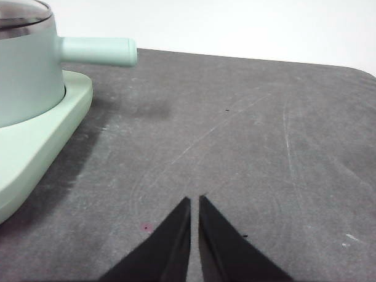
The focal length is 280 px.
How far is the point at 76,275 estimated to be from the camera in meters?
0.211

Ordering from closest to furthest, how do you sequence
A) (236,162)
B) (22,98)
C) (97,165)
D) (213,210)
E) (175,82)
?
(213,210) → (22,98) → (97,165) → (236,162) → (175,82)

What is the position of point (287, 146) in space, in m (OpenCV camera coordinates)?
(0.138, 0.007, 0.381)

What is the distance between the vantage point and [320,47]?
2.230 feet

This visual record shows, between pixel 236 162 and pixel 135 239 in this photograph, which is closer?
pixel 135 239

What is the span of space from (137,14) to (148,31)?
0.143 feet

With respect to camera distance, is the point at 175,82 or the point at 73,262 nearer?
the point at 73,262

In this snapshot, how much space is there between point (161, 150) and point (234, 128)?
4.87 inches

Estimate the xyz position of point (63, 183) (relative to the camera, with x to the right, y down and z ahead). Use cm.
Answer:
(-12.7, 4.3, 28.8)

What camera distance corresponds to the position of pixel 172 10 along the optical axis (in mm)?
643

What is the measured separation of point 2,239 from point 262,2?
0.648 m

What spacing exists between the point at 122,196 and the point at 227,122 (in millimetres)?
207

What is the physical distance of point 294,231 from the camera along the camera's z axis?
261 mm

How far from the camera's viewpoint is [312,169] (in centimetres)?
34.2

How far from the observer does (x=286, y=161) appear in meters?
0.351

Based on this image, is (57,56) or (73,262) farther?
(57,56)

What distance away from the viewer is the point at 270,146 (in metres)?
0.375

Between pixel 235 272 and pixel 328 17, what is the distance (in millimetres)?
728

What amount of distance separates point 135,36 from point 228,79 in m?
0.269

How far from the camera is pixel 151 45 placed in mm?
686

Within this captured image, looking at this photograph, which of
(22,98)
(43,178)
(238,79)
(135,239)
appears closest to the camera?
(135,239)

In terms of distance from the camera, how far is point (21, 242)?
22.9cm

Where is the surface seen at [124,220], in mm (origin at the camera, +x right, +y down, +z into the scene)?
(-58, 73, 255)
